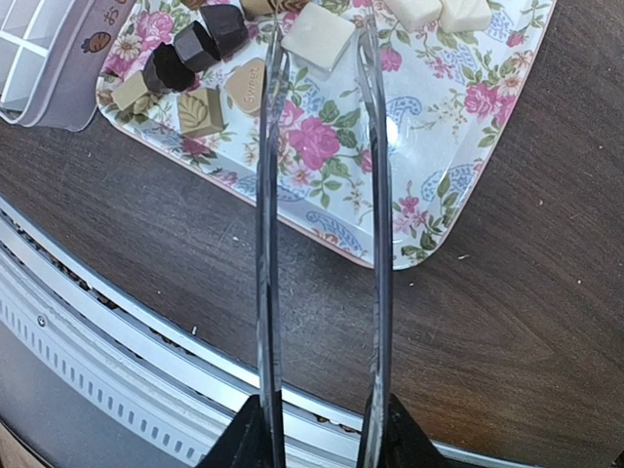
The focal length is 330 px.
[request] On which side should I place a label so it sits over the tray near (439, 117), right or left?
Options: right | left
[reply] right
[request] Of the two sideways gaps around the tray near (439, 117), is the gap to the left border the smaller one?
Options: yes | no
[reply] no
